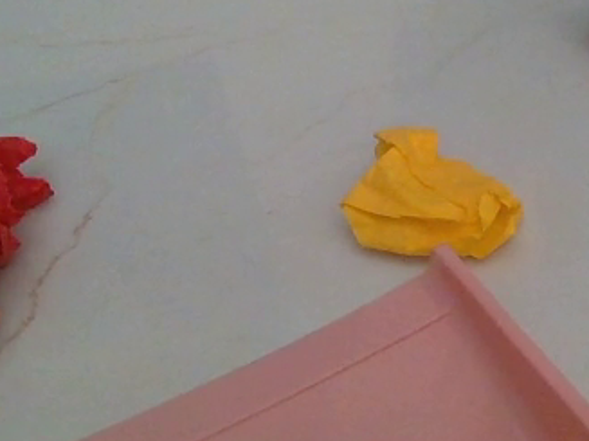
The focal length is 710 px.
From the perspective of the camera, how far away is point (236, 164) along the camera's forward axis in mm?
240

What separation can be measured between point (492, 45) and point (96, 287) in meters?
0.165

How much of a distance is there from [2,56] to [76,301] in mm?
144

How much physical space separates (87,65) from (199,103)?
58 mm

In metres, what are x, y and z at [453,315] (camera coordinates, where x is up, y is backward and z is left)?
(-0.025, -0.183, -0.042)

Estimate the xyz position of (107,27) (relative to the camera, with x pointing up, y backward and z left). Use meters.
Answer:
(0.082, -0.311, 0.079)

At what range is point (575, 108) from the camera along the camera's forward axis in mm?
231

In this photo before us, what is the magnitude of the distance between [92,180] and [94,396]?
0.083m

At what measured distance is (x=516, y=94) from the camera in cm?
24.1

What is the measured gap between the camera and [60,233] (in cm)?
23.2

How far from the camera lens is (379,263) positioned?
0.202 metres

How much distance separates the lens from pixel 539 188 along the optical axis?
0.691ft

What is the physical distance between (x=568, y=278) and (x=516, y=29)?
0.395 feet

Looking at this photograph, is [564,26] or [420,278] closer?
[420,278]

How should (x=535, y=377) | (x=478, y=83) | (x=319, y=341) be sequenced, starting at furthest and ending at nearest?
(x=478, y=83) → (x=319, y=341) → (x=535, y=377)

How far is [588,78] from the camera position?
241mm

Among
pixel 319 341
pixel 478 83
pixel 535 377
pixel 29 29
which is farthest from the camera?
pixel 29 29

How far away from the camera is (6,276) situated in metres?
0.223

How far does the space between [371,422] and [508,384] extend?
0.112ft

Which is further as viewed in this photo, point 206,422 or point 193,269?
point 193,269

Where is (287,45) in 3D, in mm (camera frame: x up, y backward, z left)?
(69, -282, 2)

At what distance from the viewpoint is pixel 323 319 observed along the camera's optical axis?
193 millimetres

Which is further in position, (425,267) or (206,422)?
(425,267)
